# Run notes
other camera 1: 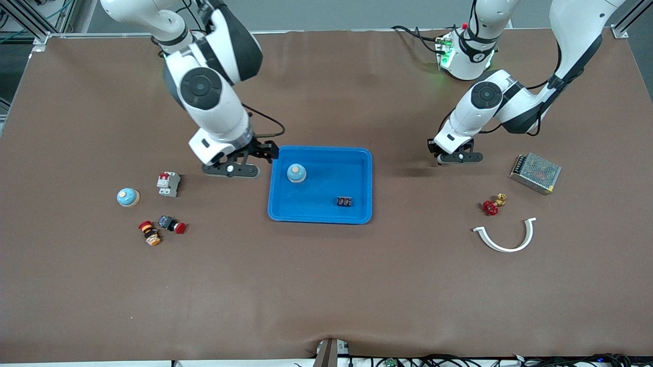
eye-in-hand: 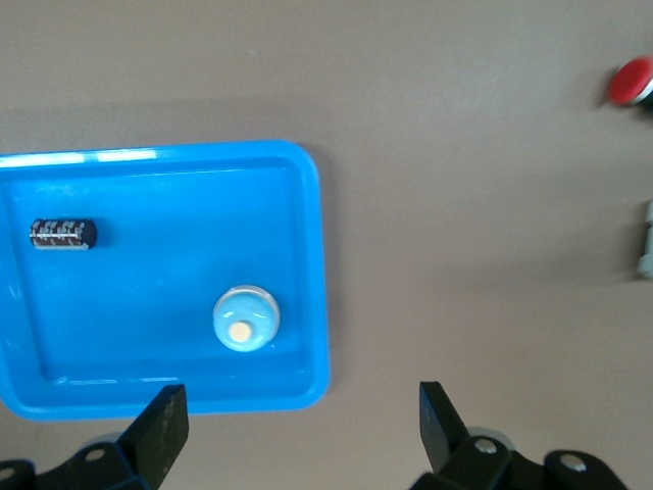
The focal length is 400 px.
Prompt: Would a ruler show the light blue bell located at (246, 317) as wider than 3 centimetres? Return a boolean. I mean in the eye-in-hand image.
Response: true

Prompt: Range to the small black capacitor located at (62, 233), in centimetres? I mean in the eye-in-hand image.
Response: About 35.6 centimetres from the camera.

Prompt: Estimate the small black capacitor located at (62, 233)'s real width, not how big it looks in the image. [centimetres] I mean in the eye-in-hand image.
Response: I'd estimate 2.8 centimetres.

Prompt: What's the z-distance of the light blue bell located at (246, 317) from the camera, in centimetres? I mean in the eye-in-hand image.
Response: The light blue bell located at (246, 317) sits about 36.7 centimetres away.

